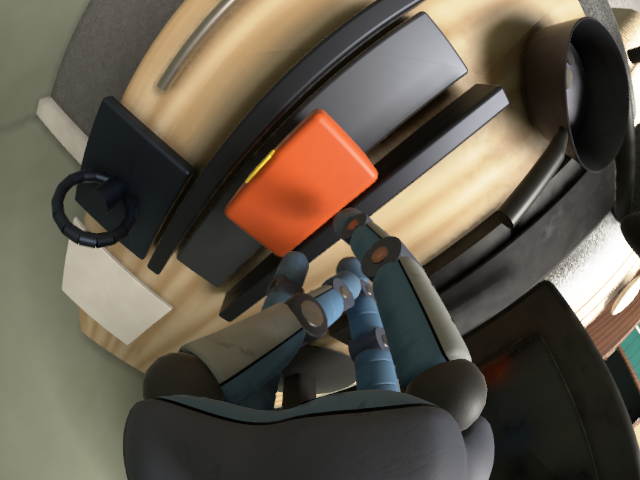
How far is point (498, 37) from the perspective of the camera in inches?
5.83

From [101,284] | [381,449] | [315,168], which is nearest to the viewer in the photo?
[381,449]

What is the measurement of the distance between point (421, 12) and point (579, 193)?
33.2cm

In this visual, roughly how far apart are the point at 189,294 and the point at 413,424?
16.28 inches

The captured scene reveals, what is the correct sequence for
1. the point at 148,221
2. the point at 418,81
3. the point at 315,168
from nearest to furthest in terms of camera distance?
the point at 315,168, the point at 418,81, the point at 148,221

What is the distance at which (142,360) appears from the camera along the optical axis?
0.552 meters

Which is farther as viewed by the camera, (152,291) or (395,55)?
(152,291)

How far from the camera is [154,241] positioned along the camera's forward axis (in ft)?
0.980

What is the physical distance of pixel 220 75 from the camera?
0.615 ft

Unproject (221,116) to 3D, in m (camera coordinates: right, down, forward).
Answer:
(-0.100, -0.126, 0.212)

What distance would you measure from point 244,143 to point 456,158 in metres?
0.225

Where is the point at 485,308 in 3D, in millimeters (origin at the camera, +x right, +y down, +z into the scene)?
(278, 115, 332)

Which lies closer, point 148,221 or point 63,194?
point 63,194

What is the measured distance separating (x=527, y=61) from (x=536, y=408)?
1.270 feet

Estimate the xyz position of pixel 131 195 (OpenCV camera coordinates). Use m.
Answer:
(-0.234, -0.055, 0.235)

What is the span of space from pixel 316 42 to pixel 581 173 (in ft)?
1.344

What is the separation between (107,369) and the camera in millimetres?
538

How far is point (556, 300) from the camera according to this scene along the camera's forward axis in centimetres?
20.2

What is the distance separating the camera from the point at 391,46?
0.156 meters

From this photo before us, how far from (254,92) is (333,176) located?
0.136 m

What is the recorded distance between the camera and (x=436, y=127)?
0.572ft

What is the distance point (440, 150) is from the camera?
0.172 meters

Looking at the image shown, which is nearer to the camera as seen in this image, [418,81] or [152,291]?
[418,81]
